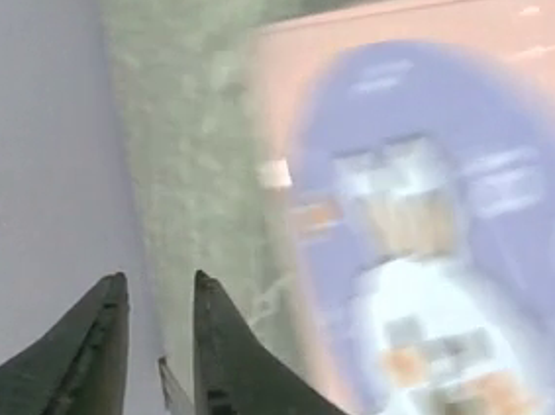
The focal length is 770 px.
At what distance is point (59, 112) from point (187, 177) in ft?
0.78

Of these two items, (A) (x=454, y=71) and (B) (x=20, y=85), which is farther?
(B) (x=20, y=85)

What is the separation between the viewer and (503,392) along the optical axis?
22.1 cm

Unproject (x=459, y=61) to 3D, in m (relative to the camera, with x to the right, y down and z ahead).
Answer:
(0.044, -0.036, 0.196)

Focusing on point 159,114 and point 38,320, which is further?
point 38,320

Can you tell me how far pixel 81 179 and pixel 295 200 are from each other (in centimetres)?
61.3

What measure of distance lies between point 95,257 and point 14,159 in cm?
15.4

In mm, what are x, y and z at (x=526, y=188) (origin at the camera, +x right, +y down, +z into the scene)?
(58, -4, 190)

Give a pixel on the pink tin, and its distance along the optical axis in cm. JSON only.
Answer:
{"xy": [506, 220], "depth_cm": 20.0}

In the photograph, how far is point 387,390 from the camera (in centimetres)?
28.2

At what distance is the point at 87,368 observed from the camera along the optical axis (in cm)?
9.4

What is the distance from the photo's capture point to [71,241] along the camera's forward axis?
35.00 inches

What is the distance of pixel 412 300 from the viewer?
0.25m

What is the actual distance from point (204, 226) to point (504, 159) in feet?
1.61

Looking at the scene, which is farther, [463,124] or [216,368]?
[463,124]

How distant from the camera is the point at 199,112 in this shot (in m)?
0.61

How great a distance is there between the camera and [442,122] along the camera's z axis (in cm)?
21.0

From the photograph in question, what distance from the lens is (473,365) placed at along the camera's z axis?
23.0 cm
